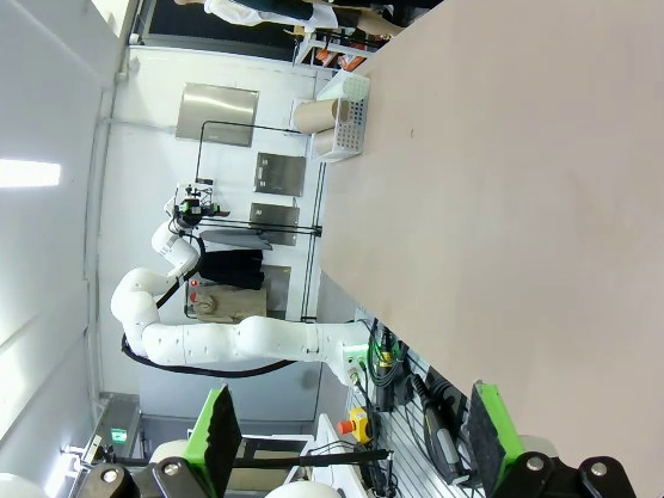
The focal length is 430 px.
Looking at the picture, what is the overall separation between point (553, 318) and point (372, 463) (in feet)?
2.742

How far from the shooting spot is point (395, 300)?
761 millimetres

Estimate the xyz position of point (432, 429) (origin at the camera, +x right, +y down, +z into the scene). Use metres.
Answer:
(0.190, 0.341, 0.755)

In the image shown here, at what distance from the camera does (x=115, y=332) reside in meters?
4.009

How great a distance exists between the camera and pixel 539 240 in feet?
1.367

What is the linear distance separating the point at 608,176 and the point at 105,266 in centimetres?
443.3

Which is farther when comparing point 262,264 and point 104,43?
point 262,264

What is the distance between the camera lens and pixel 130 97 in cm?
390.8

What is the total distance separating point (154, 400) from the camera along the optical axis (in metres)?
4.161

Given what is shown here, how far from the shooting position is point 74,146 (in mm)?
3102

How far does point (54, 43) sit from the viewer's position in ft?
7.506

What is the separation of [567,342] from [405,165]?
0.484 m

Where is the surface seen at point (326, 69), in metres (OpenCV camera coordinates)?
(-0.070, -1.933, 4.400)

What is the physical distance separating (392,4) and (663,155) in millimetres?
2177

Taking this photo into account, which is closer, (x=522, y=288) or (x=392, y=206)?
(x=522, y=288)

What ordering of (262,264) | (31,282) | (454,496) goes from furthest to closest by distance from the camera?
(262,264) > (31,282) > (454,496)

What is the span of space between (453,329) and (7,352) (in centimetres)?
270.5

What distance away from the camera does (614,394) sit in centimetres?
29.4

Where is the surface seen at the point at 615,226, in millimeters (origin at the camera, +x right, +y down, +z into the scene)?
(244, -22, 318)

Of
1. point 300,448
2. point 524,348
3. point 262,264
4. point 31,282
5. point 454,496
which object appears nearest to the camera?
point 524,348

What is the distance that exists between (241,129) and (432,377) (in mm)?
3884

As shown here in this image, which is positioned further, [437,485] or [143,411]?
[143,411]

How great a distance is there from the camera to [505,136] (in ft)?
1.593
